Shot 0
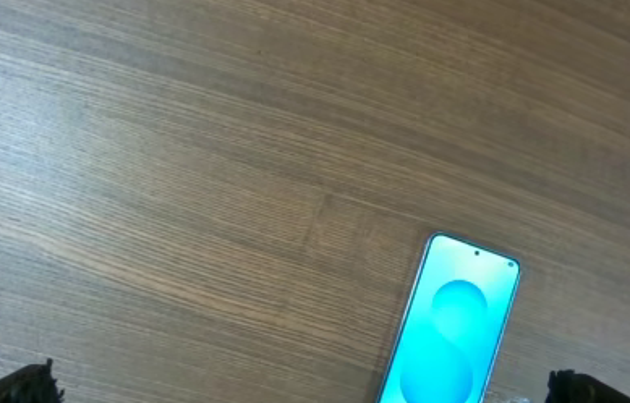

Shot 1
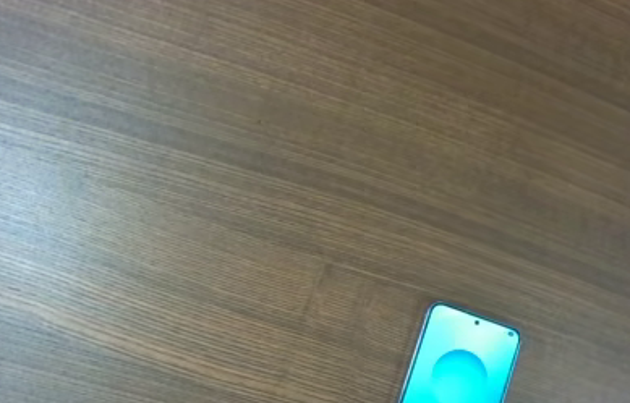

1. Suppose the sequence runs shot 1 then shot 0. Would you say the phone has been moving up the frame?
yes
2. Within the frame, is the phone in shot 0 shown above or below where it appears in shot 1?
above
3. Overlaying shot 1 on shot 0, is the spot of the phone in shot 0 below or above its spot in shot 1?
above
